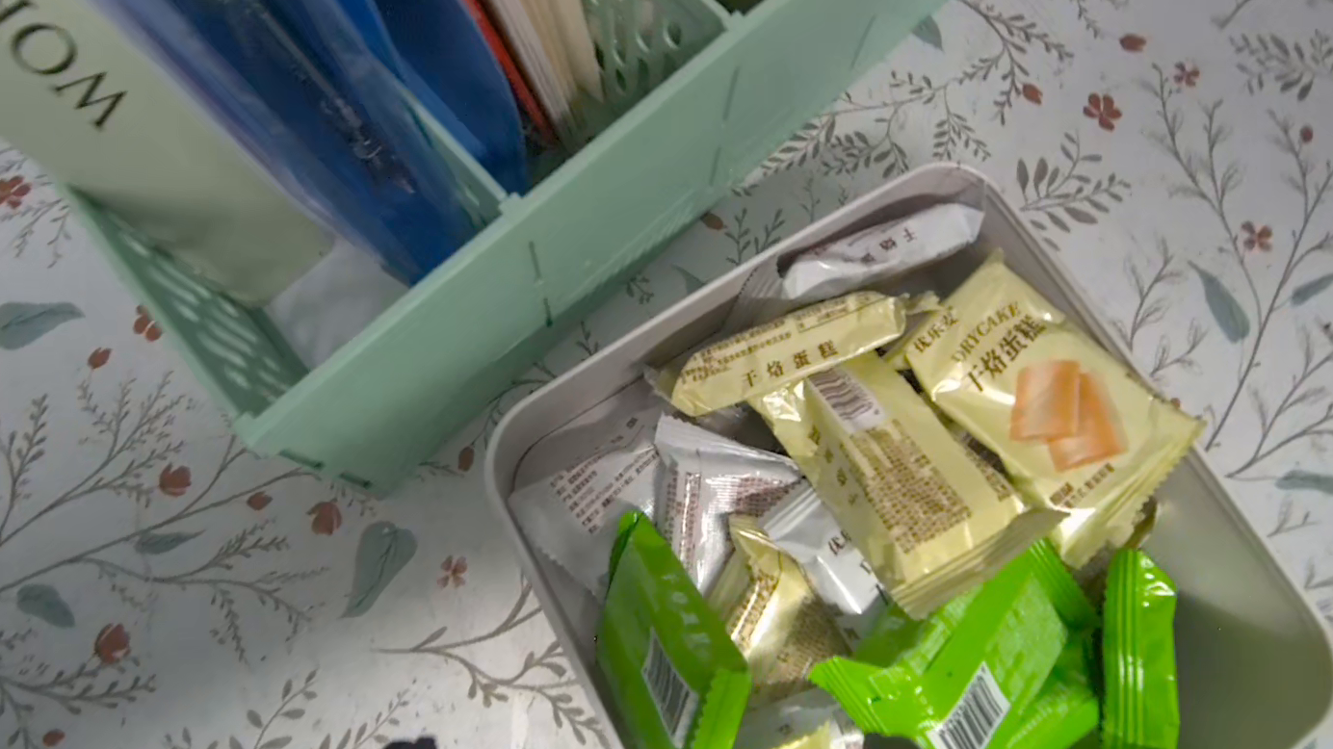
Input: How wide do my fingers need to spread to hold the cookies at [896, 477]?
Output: 0.040 m
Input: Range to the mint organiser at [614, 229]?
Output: 0.213 m
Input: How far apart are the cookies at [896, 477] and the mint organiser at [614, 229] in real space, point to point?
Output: 0.113 m
